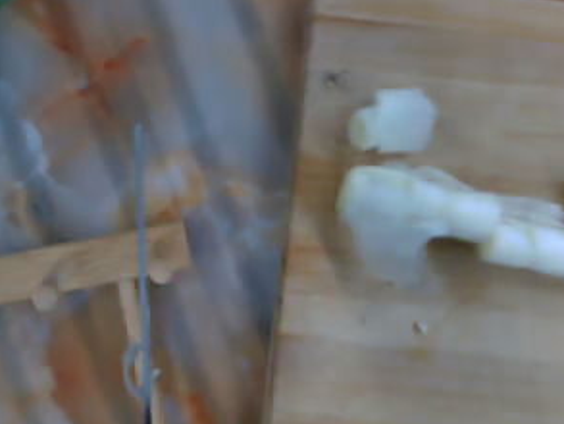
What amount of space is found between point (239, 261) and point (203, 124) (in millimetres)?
66

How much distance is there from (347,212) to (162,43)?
11.4 centimetres

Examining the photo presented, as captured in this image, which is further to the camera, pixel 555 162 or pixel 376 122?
pixel 555 162

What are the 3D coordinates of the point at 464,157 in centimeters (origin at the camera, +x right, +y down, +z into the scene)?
(8.0, -2.4, 40.0)

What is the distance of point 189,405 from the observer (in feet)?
1.338

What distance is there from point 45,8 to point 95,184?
0.270ft

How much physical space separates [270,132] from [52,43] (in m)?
0.108

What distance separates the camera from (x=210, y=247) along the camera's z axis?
15.94 inches

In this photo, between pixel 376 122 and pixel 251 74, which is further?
pixel 251 74

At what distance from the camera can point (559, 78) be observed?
0.405 metres

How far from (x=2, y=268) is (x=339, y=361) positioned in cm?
15.8

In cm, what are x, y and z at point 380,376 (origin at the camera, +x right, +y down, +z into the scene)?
(4.4, 7.5, 40.2)

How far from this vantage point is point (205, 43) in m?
0.398

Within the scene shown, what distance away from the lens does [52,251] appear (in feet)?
1.257

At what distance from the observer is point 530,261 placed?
0.389 meters

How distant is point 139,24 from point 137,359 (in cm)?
15.4

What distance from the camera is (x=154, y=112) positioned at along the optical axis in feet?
1.301

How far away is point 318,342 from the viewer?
0.397 metres

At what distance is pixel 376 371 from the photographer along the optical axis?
40.2 centimetres

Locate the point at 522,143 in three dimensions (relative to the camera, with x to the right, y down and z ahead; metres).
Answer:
(0.105, -0.030, 0.404)
